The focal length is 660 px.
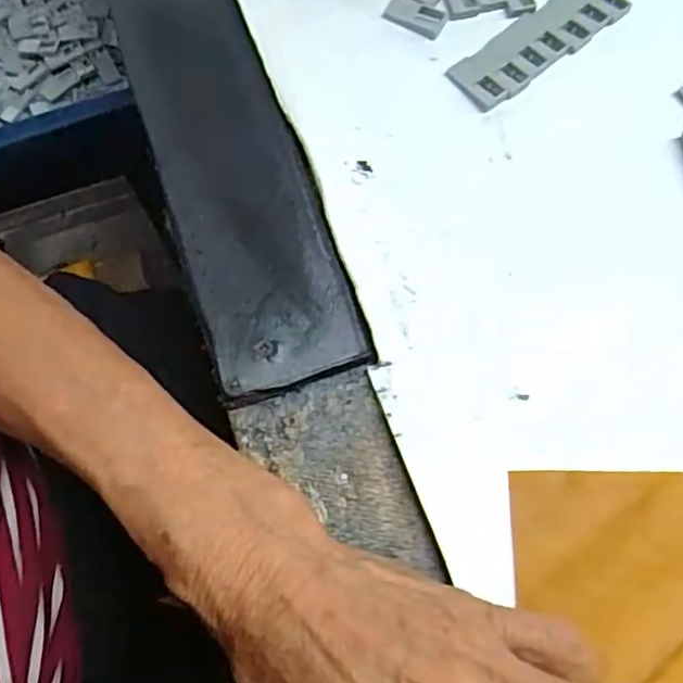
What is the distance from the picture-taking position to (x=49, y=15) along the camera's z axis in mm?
493

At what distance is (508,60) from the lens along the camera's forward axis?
0.980ft

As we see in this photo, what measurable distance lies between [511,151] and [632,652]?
19.9cm

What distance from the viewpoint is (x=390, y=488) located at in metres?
0.247

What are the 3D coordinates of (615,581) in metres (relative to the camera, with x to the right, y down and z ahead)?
(0.096, 0.084, 0.234)

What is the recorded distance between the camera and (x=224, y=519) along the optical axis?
21.2 centimetres

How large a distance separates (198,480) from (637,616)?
159 mm

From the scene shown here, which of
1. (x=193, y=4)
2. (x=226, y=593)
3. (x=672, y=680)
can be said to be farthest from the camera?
(x=193, y=4)

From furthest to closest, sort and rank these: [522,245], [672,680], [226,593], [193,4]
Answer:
[193,4] > [522,245] > [672,680] > [226,593]

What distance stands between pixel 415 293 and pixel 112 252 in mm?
321

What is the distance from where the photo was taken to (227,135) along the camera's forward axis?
0.276 m

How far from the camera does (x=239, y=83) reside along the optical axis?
0.283 m

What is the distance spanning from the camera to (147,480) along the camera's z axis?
0.709 ft

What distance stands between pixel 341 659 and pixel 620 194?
0.213 metres

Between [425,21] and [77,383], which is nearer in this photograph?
[77,383]

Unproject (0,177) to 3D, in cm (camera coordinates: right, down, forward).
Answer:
(-24.4, -11.7, 46.5)

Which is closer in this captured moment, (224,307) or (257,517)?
(257,517)

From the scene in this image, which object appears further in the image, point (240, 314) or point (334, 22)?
point (334, 22)

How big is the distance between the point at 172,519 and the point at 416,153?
180 mm

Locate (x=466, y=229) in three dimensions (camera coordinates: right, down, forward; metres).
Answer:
(0.052, -0.047, 0.277)

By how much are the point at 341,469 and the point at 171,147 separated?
15.1 centimetres

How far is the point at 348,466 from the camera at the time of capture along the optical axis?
0.249 metres

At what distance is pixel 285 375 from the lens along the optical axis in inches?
9.73
